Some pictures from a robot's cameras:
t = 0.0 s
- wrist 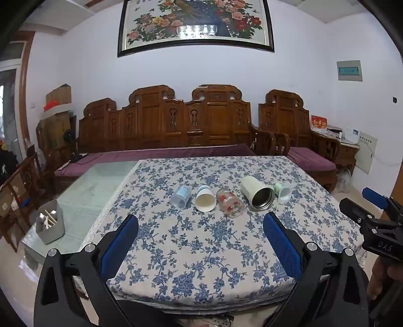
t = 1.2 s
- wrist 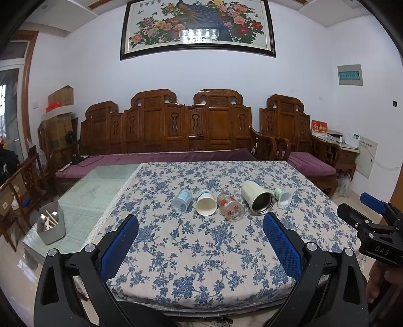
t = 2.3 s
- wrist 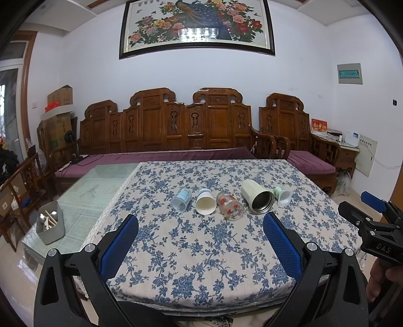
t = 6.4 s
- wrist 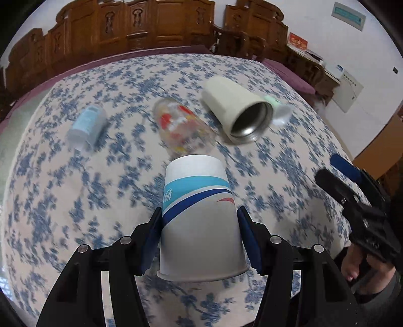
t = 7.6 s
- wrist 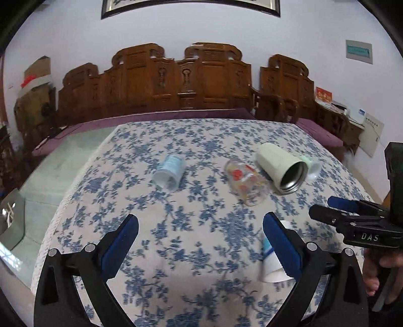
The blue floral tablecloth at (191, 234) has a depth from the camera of 254 mm.
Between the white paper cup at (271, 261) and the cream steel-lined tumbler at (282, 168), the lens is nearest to the white paper cup.
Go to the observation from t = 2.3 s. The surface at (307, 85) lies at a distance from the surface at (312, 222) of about 1846 mm.
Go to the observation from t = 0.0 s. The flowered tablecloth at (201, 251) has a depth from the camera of 362 mm.
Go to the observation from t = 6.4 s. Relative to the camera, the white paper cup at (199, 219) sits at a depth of 89 mm.
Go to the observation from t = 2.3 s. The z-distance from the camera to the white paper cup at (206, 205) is 501 mm.
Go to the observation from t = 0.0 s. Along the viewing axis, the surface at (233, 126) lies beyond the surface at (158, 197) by 956 mm.
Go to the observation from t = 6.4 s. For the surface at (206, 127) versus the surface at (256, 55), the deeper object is the surface at (256, 55).
